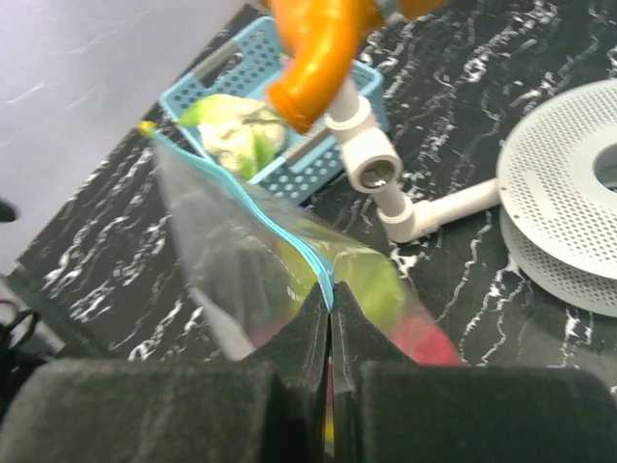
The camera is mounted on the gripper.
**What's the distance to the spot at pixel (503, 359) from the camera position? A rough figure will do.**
around 13in

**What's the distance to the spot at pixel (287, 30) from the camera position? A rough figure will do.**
around 6in

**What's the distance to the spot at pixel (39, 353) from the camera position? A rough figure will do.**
around 22in

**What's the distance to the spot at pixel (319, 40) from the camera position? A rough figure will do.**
around 5in

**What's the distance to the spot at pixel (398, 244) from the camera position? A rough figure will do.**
around 17in

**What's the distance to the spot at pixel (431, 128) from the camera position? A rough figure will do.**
around 20in

